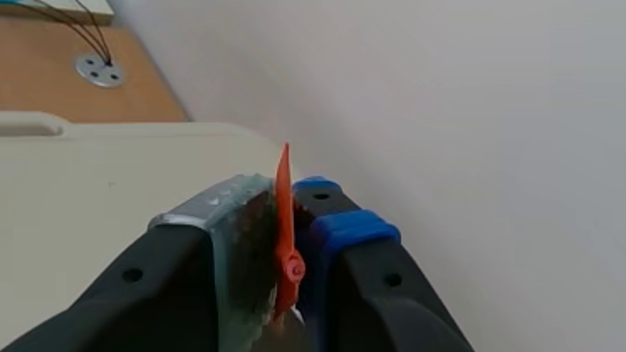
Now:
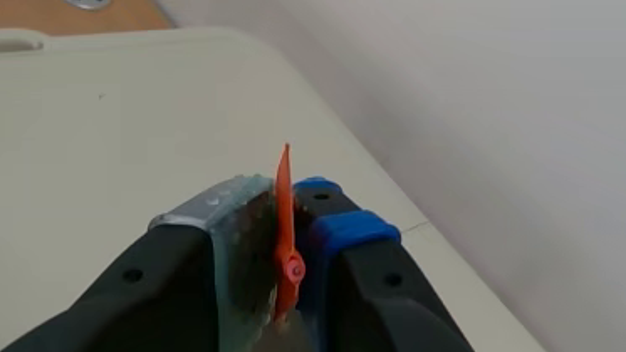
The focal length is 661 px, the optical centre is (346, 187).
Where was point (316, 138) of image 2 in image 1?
hidden
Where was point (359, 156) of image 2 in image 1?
hidden
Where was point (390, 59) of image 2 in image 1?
[385, 164]
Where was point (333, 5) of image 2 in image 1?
[335, 108]
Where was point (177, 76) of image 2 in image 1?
[183, 168]
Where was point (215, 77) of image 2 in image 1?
[219, 172]
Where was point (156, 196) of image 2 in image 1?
hidden
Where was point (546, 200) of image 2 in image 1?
[523, 313]
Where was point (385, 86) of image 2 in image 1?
[378, 188]
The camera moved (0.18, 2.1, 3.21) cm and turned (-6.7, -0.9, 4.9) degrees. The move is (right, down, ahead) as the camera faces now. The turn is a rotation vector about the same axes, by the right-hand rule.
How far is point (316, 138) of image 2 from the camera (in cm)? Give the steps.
Same point in image 1: hidden, so can't triangulate
Estimated depth ≈ 58.2 cm
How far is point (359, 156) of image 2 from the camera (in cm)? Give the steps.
Same point in image 1: hidden, so can't triangulate
Estimated depth ≈ 59.1 cm
